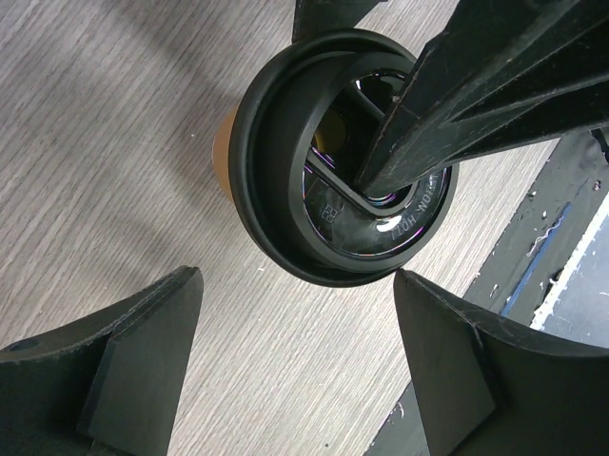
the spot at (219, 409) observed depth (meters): 0.233
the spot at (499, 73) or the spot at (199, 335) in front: spot at (499, 73)
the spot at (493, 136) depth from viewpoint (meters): 0.105
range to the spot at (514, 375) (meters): 0.066
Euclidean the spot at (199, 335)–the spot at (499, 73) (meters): 0.198
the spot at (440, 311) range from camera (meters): 0.100
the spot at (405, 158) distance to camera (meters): 0.101
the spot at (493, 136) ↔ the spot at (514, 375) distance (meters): 0.068
